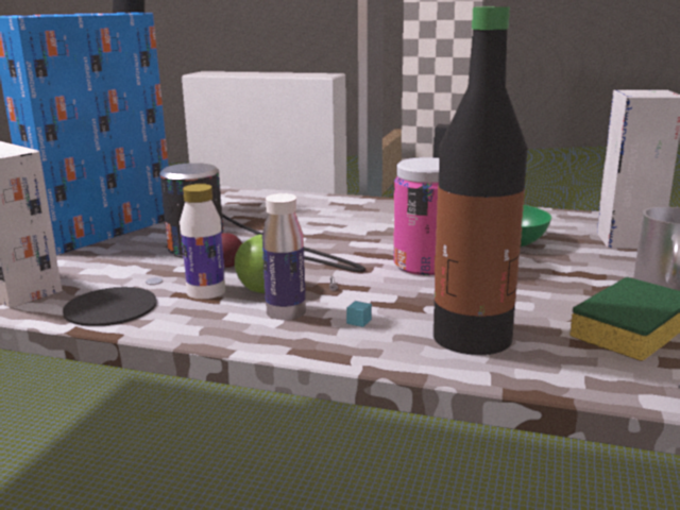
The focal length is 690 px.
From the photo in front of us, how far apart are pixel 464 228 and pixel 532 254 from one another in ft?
1.05

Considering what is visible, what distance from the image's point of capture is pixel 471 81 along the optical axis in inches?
22.97

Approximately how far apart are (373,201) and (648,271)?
0.47 meters

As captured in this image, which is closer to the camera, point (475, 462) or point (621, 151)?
point (621, 151)

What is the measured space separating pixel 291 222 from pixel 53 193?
0.38 meters

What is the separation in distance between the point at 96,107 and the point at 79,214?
0.14m

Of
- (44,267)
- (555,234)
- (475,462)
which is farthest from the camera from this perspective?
(475,462)

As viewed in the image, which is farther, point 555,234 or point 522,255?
point 555,234

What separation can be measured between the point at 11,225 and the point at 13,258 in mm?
36

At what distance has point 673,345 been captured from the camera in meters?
0.65

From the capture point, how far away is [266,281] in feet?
2.33

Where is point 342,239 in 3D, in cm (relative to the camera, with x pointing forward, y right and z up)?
(95.3, 0.4, 2.1)

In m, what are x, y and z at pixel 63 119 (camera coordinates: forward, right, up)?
(0.877, -0.350, 0.171)

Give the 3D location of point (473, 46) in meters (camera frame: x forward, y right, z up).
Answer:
(0.575, 0.111, 0.173)

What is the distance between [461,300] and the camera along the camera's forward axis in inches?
24.51

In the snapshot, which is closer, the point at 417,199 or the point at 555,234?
the point at 417,199

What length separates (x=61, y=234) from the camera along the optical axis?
0.91 metres

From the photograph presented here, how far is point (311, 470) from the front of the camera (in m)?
1.46

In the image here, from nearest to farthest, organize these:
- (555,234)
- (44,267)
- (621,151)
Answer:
(44,267) < (621,151) < (555,234)

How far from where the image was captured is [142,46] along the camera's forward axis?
0.95 metres

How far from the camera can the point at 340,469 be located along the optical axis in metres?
1.46

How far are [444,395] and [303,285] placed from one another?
201 millimetres

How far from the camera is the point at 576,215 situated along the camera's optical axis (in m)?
1.04
